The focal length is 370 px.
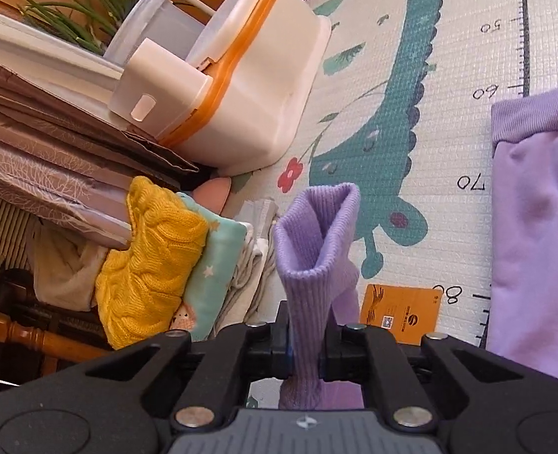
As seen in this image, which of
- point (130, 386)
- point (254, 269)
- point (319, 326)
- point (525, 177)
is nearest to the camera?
point (130, 386)

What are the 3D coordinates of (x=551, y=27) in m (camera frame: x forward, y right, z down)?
(0.251, 0.265, -0.197)

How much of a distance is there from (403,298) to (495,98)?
8.19 inches

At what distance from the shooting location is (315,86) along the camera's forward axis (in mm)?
591

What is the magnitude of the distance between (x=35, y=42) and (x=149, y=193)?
17.91 inches

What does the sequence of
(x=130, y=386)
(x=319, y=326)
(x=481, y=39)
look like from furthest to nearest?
(x=481, y=39) > (x=319, y=326) > (x=130, y=386)

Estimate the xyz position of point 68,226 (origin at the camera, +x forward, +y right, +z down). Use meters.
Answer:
(0.564, -0.362, 0.000)

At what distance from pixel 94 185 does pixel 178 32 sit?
44.7 cm

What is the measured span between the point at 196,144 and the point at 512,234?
0.504 m

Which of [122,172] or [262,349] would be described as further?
[122,172]

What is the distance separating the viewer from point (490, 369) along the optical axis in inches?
2.72

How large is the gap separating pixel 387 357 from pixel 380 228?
0.291 m

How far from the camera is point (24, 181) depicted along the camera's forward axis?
20.49 inches

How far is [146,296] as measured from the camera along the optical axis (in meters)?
0.385

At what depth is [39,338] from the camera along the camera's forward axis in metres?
0.540

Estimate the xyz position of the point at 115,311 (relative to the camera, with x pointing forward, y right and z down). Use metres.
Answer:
(0.403, -0.196, 0.100)

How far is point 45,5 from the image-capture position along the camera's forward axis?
0.774 meters

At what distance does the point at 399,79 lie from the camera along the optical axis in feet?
1.368

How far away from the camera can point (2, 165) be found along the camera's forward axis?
0.505m

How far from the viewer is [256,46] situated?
1.807 feet

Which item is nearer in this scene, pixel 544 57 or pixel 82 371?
pixel 82 371

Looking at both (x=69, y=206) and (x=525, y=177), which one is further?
(x=69, y=206)

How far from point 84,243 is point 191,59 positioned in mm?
410
